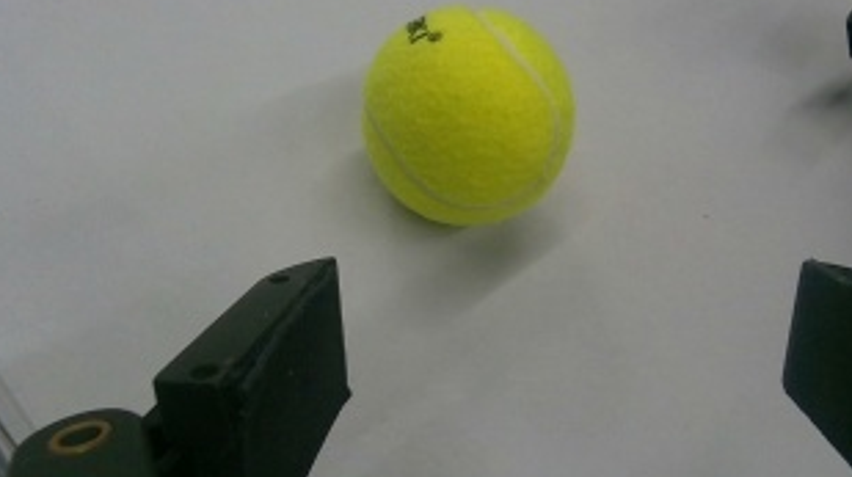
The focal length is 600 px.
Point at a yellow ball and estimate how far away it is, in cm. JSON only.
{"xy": [470, 97], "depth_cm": 15.8}
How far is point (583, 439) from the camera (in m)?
0.188
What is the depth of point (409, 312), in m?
0.189
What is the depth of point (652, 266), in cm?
23.3
